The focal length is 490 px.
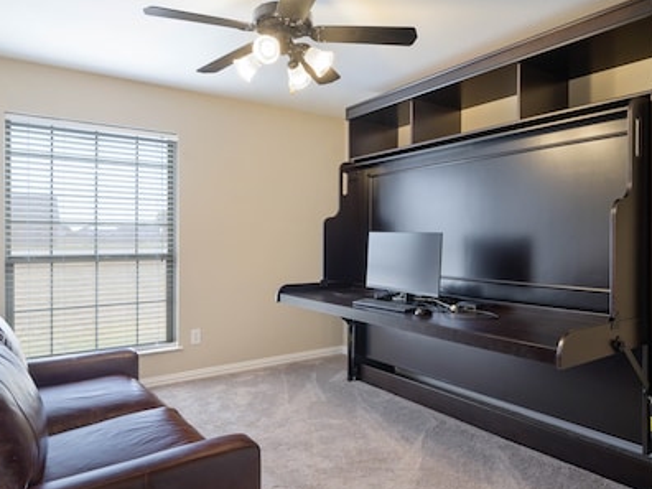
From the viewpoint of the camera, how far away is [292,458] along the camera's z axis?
2.65m

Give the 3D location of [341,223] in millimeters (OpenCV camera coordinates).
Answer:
(118, -171, 3859)

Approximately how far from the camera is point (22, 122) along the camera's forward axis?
3288mm

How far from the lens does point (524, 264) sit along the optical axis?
2794 mm

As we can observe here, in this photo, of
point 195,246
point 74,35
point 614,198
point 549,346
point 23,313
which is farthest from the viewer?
point 195,246

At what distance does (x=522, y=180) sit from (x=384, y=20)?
3.83 feet

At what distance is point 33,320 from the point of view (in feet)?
11.1

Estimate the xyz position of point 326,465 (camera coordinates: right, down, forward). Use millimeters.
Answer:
(1, 1131, 2574)

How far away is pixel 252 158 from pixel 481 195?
207 centimetres

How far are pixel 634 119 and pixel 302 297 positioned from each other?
203 cm

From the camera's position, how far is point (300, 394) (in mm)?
3652

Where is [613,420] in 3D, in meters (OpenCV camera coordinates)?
(1.41, 0.86, 2.49)

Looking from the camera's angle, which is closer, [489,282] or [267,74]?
[489,282]

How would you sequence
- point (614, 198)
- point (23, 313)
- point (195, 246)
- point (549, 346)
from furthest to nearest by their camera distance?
point (195, 246)
point (23, 313)
point (614, 198)
point (549, 346)

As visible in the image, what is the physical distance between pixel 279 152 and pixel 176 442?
10.2ft

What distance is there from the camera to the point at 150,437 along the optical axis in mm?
1758

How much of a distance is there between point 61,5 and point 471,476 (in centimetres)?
312

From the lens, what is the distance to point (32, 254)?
3.37m

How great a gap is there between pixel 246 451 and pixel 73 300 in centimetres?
265

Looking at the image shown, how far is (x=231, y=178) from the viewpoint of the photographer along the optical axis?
4165 millimetres

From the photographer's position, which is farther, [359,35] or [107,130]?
[107,130]

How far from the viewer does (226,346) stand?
164 inches

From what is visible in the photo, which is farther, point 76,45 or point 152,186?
point 152,186
